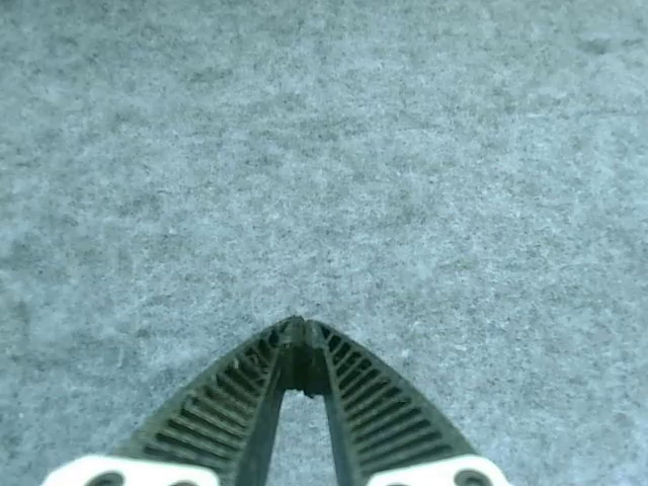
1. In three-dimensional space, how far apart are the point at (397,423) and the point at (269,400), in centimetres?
About 2.8 centimetres, straight-line.
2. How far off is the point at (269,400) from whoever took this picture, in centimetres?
Maybe 9.8 centimetres.
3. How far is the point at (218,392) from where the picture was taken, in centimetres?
It's 9.3 centimetres away.
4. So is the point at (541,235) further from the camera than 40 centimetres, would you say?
no
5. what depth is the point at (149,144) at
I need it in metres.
0.180 metres.
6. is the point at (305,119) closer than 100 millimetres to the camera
no
